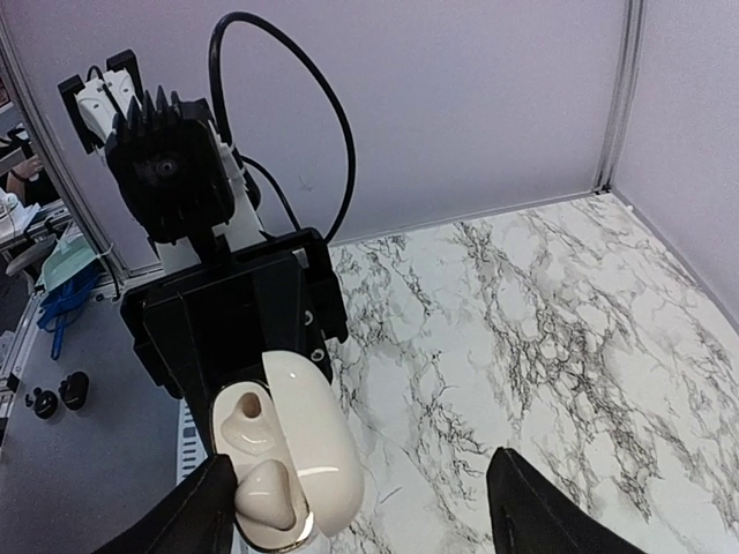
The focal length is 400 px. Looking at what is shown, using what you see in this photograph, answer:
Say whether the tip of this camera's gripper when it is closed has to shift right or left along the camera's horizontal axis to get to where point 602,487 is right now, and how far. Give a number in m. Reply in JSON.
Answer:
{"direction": "right", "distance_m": 0.263}

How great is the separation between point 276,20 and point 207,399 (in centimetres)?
52.2

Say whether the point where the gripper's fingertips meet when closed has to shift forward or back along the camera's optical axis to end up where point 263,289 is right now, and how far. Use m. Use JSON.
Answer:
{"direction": "forward", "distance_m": 0.057}

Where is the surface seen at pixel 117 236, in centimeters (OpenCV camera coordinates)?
(-44.1, -7.0, 63.0)

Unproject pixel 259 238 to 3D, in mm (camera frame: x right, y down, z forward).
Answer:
(-48, -17, 185)

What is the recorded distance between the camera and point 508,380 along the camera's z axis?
45.6 centimetres

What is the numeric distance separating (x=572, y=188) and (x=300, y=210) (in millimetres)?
577

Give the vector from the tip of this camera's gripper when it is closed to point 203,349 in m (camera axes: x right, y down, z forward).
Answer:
(-0.063, -0.022, 0.054)

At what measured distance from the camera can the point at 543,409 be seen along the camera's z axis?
42.0 centimetres

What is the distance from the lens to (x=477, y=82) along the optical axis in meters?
0.582

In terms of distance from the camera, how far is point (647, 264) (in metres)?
0.553

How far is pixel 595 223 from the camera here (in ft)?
2.104

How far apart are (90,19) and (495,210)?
747 millimetres

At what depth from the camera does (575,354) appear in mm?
464

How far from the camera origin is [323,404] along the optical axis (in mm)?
97

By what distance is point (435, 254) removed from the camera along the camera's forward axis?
628 mm

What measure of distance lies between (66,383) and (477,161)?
79.7 cm

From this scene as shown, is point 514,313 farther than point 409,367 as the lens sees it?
Yes

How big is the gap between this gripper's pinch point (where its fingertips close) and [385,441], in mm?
357

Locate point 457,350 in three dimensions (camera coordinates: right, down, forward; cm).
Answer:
(12.5, 9.7, 49.7)

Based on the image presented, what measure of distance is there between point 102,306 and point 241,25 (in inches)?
21.30

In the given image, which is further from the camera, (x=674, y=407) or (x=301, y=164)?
(x=301, y=164)

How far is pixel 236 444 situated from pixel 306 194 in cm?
59.4

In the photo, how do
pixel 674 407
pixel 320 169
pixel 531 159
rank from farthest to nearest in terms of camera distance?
pixel 531 159
pixel 320 169
pixel 674 407

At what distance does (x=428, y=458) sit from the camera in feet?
1.313

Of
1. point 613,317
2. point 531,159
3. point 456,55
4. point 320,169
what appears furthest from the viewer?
point 531,159
